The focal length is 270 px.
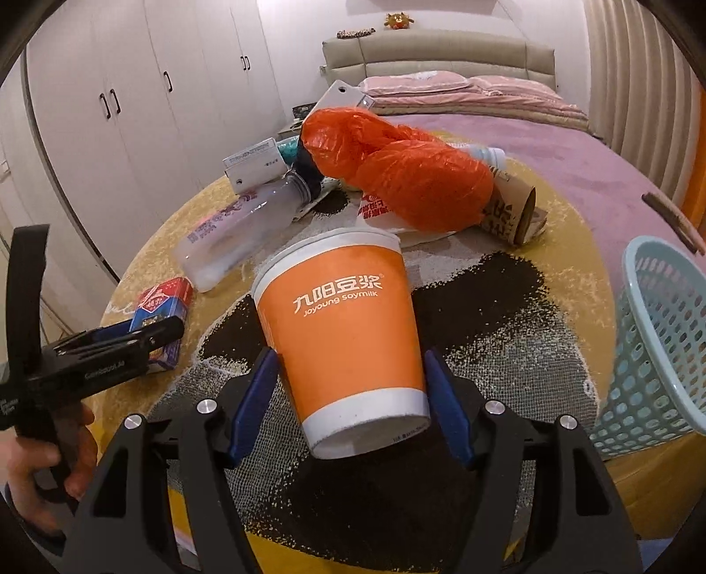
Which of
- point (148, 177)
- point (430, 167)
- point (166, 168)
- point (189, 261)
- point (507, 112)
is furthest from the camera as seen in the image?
point (507, 112)

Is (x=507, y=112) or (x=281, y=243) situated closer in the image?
(x=281, y=243)

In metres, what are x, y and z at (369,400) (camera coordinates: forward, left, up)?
(0.088, -0.005, -0.039)

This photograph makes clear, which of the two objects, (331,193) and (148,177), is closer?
(331,193)

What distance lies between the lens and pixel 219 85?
1170mm

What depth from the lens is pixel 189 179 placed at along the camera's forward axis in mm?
1114

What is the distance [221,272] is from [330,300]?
0.157 meters

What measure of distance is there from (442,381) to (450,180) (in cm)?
11.3

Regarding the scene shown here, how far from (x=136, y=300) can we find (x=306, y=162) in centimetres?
23.8

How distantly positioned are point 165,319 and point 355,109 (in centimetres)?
20.1

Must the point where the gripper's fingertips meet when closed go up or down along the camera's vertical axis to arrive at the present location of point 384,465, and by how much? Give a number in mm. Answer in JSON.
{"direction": "down", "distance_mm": 45}

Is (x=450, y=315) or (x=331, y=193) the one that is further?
(x=331, y=193)

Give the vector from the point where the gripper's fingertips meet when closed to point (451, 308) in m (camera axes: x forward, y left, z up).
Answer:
(0.024, -0.057, 0.024)

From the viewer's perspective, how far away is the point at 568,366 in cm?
11.0

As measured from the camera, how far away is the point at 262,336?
170 mm

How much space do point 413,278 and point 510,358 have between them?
3.17 inches

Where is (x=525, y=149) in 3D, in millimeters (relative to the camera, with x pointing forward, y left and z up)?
(778, -651, 519)

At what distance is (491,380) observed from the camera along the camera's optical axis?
119 millimetres

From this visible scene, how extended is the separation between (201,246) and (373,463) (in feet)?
0.657

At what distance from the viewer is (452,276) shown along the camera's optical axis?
17.0 cm

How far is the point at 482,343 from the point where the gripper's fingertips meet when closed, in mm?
70

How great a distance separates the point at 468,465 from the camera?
0.202 ft

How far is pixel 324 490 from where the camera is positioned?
0.100 m

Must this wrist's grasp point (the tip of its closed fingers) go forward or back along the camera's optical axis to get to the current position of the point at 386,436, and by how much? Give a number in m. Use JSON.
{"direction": "back", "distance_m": 0.030}

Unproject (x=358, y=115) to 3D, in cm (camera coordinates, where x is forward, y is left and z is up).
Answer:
(15.0, -0.3, 11.0)

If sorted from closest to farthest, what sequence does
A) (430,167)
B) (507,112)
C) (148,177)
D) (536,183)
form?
(430,167)
(536,183)
(148,177)
(507,112)

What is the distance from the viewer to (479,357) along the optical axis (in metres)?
0.129
